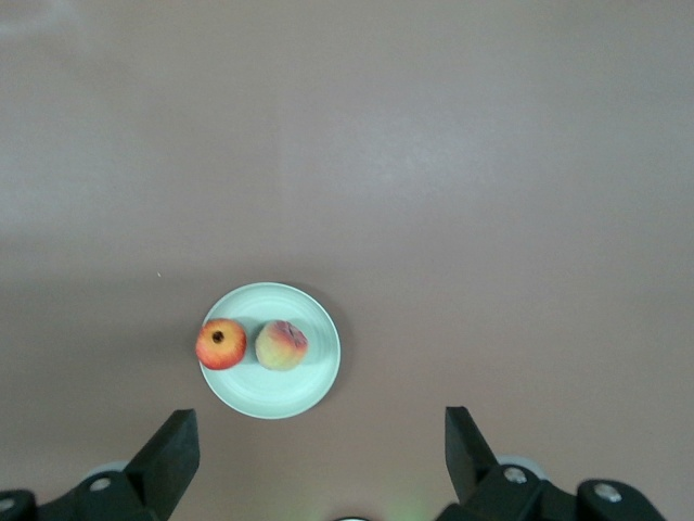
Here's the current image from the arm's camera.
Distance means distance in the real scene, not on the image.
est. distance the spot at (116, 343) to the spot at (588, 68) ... 86 centimetres
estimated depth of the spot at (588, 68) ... 63 centimetres
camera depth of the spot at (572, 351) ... 69 centimetres
